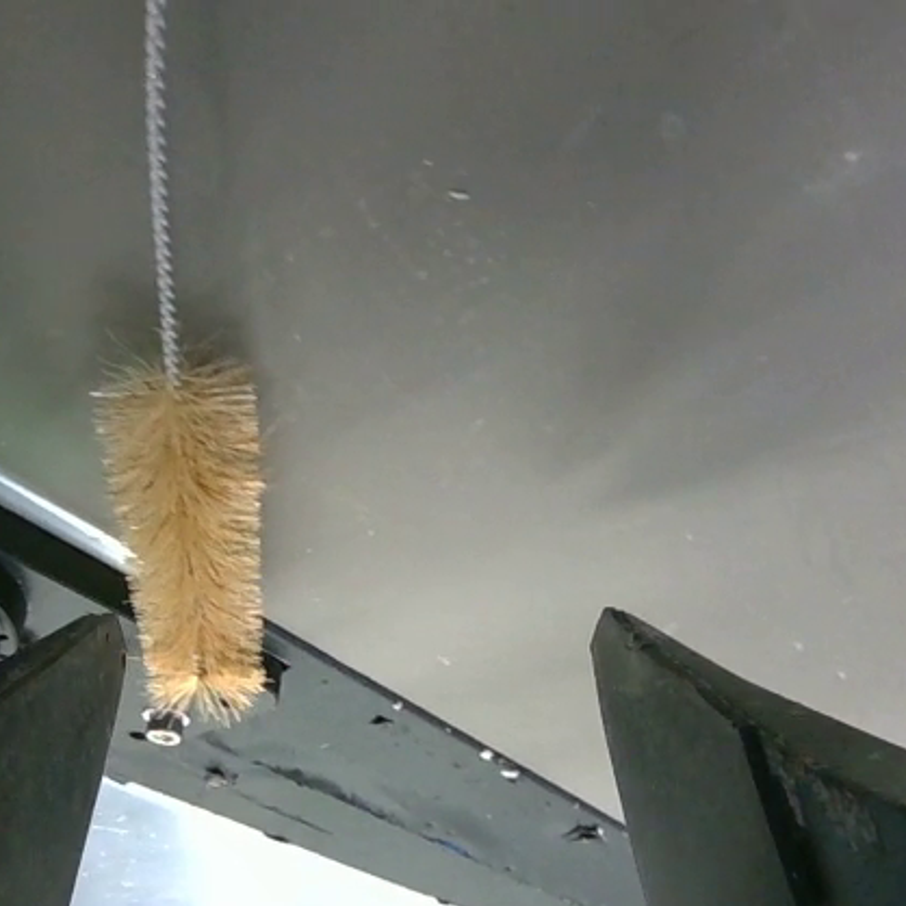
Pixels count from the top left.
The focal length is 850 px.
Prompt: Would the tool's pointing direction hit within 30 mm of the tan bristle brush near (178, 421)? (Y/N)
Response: N

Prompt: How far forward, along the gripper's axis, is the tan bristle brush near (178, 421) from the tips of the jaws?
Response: 1.5 cm

